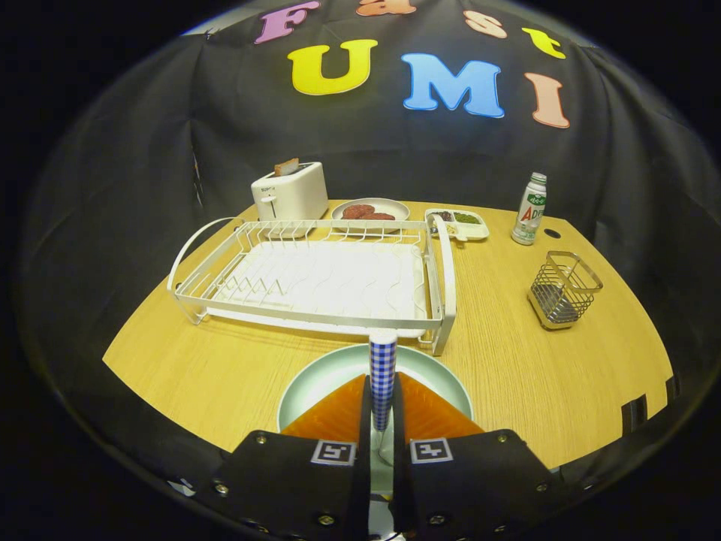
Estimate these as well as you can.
**Check whether the spot at (x=429, y=133) lies at a greater depth than the spot at (x=491, y=408). Write 1 for yes and 0 for no.**
1

**Check whether the spot at (x=438, y=415) lies at a greater depth than the spot at (x=294, y=405). Write 1 for yes and 0 for no.**
0

**Check whether the spot at (x=310, y=291) lies at a greater depth than the spot at (x=563, y=184). Write 1 for yes and 0 for no.**
0

**what is distance of the spot at (x=478, y=164) to the camera
Measure in metres. Roughly is fine.**
0.72

**Please compute the straight-line distance between the spot at (x=429, y=133) and the spot at (x=310, y=291). Measure in metres. Roughly is fine.**
0.70

**what is distance between the spot at (x=294, y=405) and the spot at (x=438, y=415)
Measure in metres. Roughly is fine.**
0.19

**Give the 3D distance separating the spot at (x=491, y=408) and the spot at (x=563, y=184). Measure in metres. Roughly is fine.**
0.98

